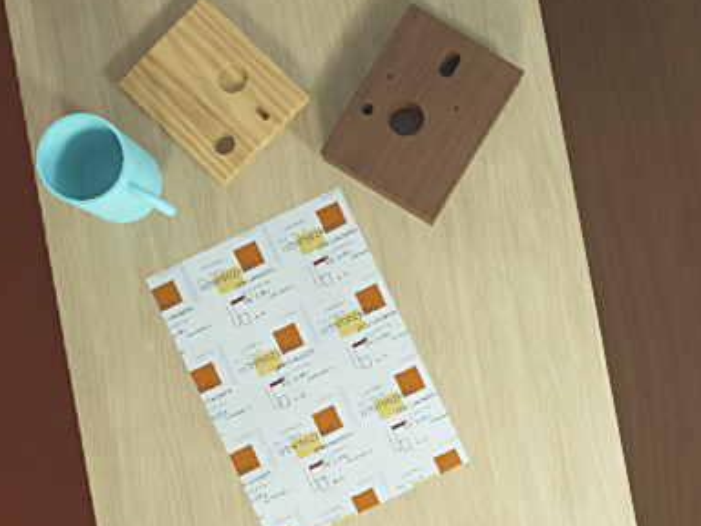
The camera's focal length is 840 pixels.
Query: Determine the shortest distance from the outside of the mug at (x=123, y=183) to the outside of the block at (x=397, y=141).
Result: 14 cm
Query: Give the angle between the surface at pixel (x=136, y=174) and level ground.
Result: 90 degrees
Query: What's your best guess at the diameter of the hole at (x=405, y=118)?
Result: 3 cm
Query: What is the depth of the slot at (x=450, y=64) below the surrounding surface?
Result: 3 cm
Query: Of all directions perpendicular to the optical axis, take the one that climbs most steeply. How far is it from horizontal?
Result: 7 degrees
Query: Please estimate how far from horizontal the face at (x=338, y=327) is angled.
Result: 0 degrees
